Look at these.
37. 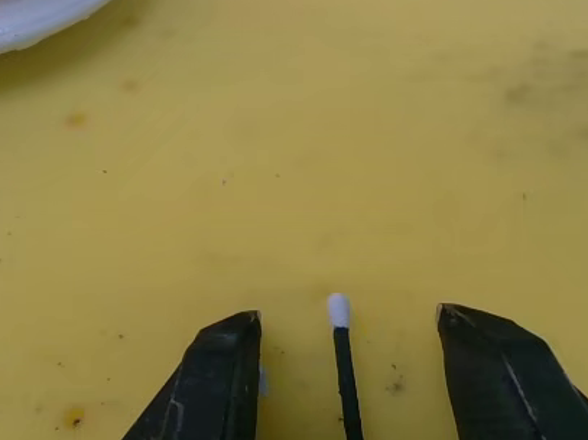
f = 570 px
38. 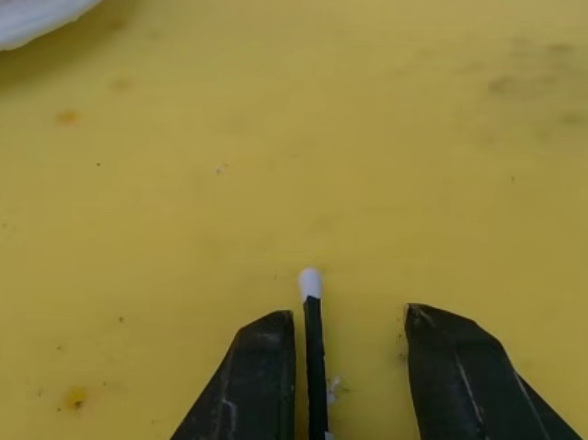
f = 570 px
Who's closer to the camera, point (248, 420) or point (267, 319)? point (248, 420)
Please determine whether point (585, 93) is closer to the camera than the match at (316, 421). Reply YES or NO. NO.
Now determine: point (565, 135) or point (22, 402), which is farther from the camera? point (565, 135)
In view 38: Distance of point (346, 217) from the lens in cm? 12.2
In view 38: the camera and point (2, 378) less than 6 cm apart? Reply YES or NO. NO.
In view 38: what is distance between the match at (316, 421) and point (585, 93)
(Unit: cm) 12.0
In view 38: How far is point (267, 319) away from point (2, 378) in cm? 4.7
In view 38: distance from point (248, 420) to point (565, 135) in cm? 11.4
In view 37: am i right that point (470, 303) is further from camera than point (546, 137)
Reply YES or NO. NO.
